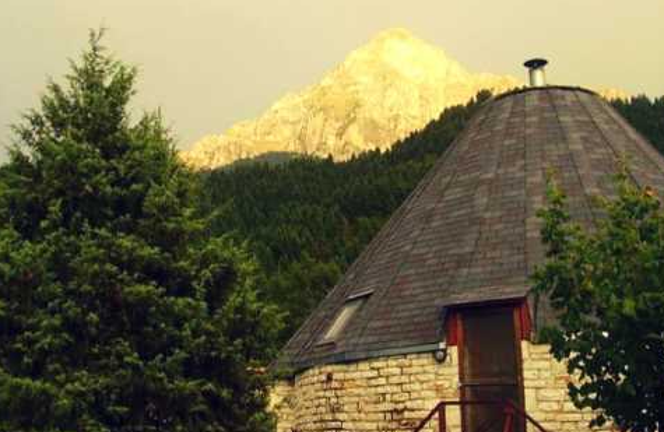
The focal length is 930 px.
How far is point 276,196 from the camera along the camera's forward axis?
66.0m

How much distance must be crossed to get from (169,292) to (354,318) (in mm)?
6686

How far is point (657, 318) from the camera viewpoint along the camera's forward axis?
1259 centimetres

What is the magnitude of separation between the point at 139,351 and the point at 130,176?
2.76 metres

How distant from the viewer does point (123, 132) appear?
14766mm

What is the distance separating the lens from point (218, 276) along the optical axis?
14573 millimetres

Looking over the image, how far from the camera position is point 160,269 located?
14176 mm

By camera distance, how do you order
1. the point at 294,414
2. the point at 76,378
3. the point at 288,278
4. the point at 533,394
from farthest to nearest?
the point at 288,278, the point at 294,414, the point at 533,394, the point at 76,378

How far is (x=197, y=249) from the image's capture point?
14.5 metres

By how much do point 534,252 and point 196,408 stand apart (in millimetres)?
8142

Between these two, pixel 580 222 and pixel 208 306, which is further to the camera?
pixel 580 222

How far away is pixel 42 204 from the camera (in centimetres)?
1432

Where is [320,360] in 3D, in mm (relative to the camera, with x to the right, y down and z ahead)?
(-239, 3021, 19644)

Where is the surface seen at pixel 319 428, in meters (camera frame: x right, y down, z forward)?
(-0.26, 4.37, 19.32)

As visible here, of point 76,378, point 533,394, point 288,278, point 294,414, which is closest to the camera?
point 76,378

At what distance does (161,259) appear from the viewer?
1377 centimetres

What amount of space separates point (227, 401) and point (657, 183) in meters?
12.2

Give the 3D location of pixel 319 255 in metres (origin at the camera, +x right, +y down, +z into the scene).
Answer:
(-0.68, 2.08, 49.54)

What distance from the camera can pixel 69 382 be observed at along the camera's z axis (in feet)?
41.6

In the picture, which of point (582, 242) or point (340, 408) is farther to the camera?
point (340, 408)

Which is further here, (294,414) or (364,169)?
(364,169)

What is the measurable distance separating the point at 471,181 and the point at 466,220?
1.65 m

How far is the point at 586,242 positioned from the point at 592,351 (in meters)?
1.56
